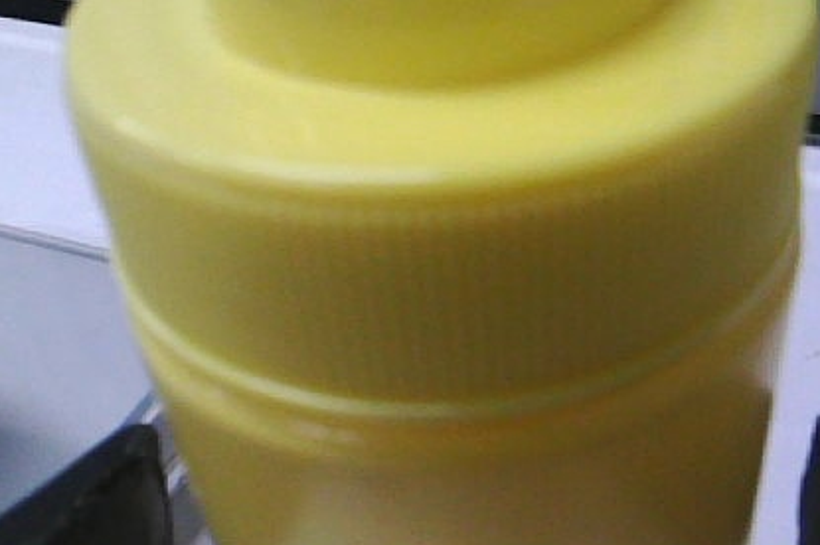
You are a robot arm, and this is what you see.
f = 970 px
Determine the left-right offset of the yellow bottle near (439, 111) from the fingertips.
0.006 m to the left

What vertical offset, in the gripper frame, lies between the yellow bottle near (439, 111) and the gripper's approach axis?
0.056 m up

